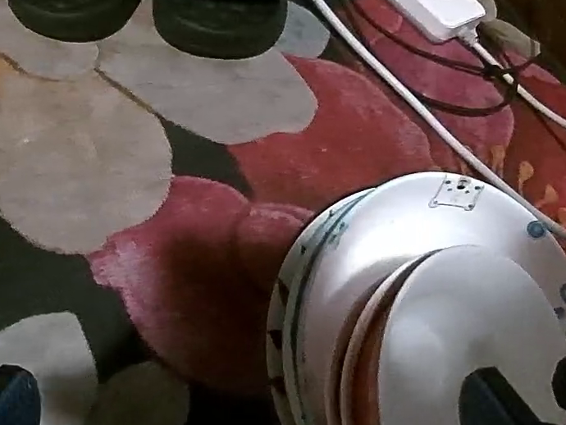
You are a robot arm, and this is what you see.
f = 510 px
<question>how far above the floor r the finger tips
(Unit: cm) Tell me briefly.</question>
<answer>The tool tip's height over the floor is 11.7cm.</answer>
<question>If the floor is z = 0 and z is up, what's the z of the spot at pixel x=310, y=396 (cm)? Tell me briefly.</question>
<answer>The spot at pixel x=310, y=396 is 5.1cm above the floor.</answer>
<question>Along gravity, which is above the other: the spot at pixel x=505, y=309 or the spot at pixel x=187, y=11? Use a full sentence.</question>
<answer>Of the spot at pixel x=505, y=309 and the spot at pixel x=187, y=11, the spot at pixel x=505, y=309 is higher.</answer>
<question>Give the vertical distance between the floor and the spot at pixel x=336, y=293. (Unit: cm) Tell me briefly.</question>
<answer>The spot at pixel x=336, y=293 is 5.3cm above the floor.</answer>
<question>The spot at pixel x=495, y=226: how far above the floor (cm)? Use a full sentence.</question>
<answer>Relative to the floor, the height of the spot at pixel x=495, y=226 is 4.9cm.</answer>
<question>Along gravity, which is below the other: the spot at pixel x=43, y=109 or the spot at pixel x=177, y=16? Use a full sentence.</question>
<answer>Of the spot at pixel x=43, y=109 and the spot at pixel x=177, y=16, the spot at pixel x=43, y=109 is lower.</answer>
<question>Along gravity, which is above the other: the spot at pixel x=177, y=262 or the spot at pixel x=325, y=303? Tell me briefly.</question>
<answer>The one that's higher is the spot at pixel x=325, y=303.</answer>
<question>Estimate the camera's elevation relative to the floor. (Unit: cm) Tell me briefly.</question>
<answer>The camera is 24.5cm above the floor.</answer>
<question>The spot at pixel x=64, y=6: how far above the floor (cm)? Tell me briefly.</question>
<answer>The spot at pixel x=64, y=6 is 1.9cm above the floor.</answer>
